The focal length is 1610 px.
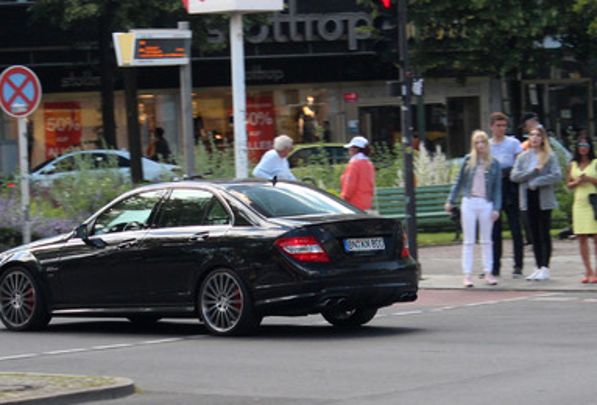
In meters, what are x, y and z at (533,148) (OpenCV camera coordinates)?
(2.85, -0.65, 19.60)

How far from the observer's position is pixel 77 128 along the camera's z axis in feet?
176

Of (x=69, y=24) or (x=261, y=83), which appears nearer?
(x=69, y=24)

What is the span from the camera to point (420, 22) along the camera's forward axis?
1846 inches

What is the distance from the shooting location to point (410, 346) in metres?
14.2

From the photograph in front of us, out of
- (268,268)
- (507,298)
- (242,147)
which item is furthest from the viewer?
(242,147)

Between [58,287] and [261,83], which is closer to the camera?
[58,287]

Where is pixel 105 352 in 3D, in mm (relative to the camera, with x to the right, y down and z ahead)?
(-1760, 1369, 14640)

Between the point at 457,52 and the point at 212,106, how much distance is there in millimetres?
10275

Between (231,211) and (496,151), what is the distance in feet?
19.3

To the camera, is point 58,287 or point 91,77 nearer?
point 58,287

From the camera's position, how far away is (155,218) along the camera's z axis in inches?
633

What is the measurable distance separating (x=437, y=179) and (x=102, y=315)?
1279 centimetres

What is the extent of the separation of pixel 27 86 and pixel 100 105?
103 feet

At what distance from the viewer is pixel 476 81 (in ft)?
182

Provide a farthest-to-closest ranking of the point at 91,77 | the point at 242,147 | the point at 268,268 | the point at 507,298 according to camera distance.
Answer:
the point at 91,77
the point at 242,147
the point at 507,298
the point at 268,268

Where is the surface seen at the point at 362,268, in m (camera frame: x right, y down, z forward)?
(0.60, 0.62, 15.07)

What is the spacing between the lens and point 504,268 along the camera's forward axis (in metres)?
22.1

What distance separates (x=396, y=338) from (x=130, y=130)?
2901 cm

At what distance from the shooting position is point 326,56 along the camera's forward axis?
53.7 meters

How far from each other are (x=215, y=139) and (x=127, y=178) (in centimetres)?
2403

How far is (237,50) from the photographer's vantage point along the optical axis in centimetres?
2441

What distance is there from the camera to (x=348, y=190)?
21129mm
